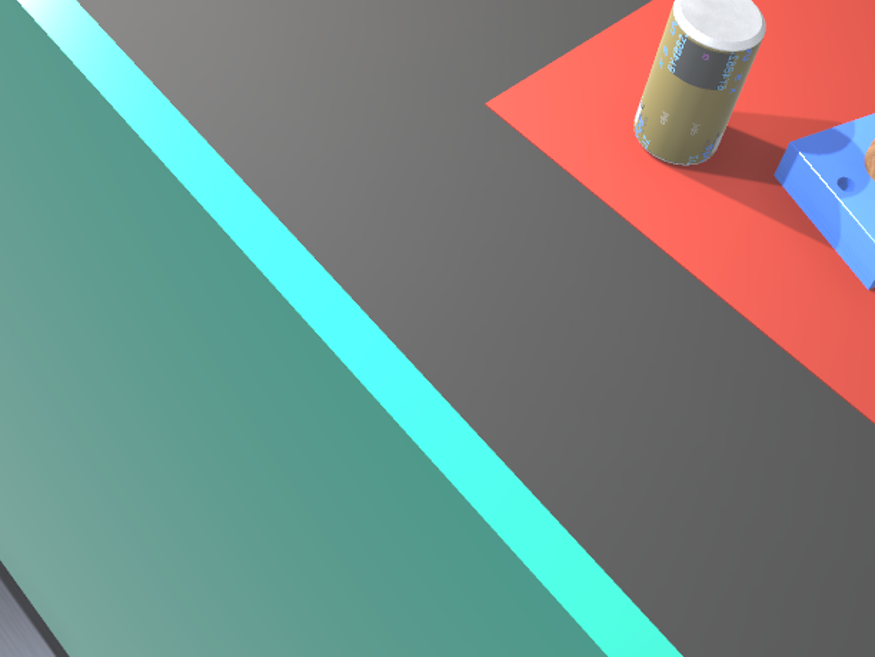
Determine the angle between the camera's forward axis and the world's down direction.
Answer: about 36°
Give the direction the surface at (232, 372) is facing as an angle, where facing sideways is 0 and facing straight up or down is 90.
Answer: about 0°
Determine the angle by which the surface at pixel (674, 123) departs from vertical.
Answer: about 0°
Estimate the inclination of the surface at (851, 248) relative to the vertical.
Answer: about 0°
